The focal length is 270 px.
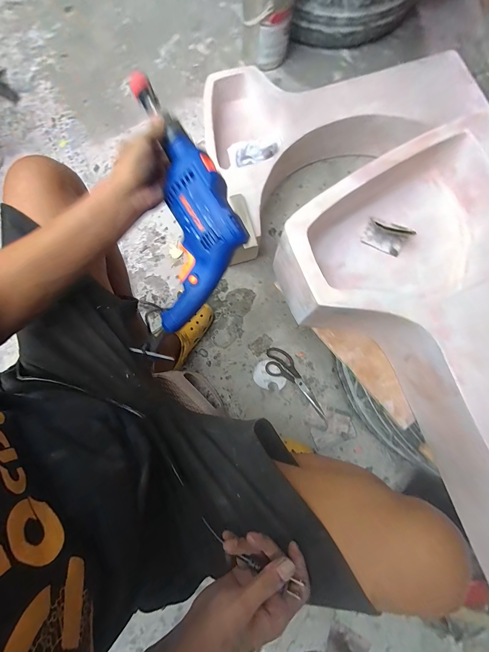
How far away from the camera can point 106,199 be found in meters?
0.33

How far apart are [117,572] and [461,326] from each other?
530 mm

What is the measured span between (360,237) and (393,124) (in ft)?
2.07

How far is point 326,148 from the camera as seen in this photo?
0.90 m

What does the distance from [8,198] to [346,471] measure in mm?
610

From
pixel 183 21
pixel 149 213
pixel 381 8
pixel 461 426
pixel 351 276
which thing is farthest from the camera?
pixel 183 21

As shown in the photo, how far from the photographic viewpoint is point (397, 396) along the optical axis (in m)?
0.49

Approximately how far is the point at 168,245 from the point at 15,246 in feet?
1.85

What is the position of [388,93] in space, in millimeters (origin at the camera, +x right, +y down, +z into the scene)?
(427, -689, 853)

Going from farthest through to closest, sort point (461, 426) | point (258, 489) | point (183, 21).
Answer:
point (183, 21) > point (461, 426) > point (258, 489)

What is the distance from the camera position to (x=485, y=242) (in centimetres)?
46.9

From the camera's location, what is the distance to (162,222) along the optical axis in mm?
860

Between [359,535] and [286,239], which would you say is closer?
[359,535]

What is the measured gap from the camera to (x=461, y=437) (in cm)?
40.3

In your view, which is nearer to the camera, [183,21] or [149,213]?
[149,213]

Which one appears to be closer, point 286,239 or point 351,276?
point 286,239

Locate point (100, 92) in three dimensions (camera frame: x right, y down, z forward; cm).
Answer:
(-52.1, -83.6, 97.4)

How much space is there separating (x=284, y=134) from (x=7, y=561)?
1014 millimetres

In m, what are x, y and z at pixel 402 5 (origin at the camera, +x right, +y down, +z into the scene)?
(0.524, -1.069, 0.973)

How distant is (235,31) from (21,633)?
61.95 inches

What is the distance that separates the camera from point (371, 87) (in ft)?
2.78

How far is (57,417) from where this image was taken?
298 millimetres

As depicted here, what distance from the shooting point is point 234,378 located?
762mm
